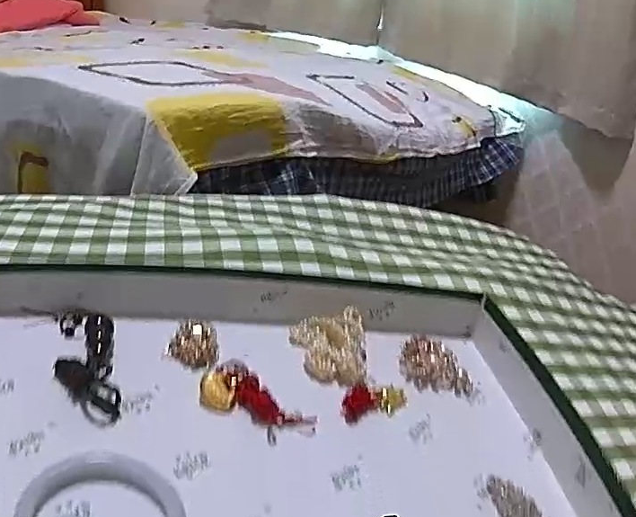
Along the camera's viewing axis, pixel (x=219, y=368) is 11 in out.
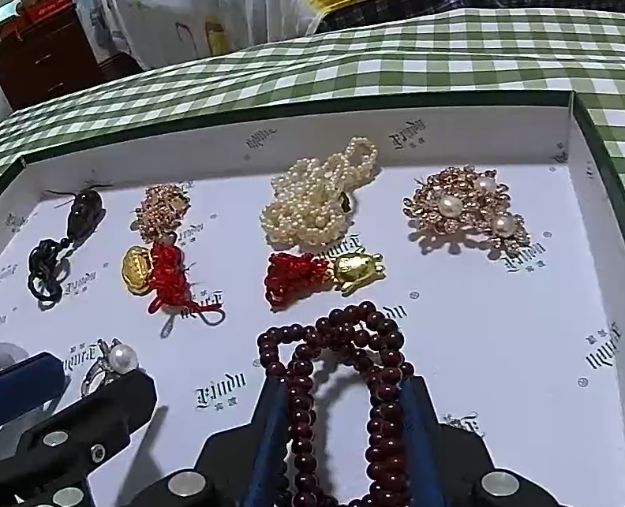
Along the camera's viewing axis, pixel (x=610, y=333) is 5 in out.
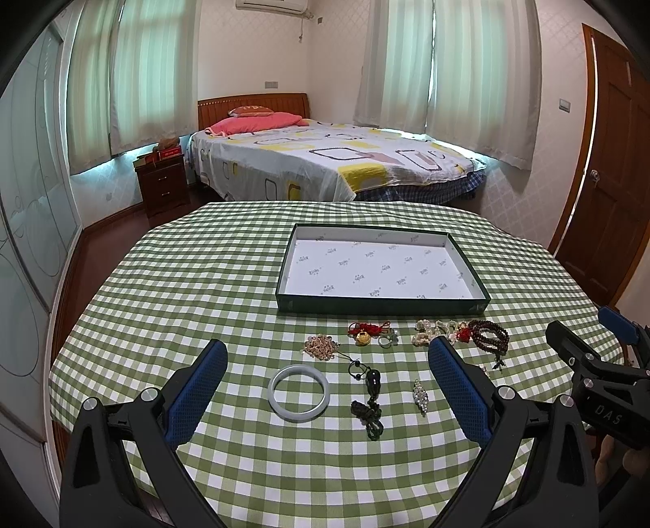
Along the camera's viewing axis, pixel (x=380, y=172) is 32 in out.
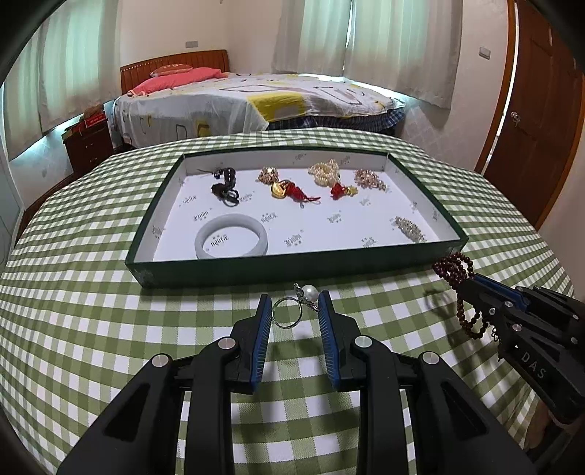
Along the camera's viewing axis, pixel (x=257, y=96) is 20 in out.
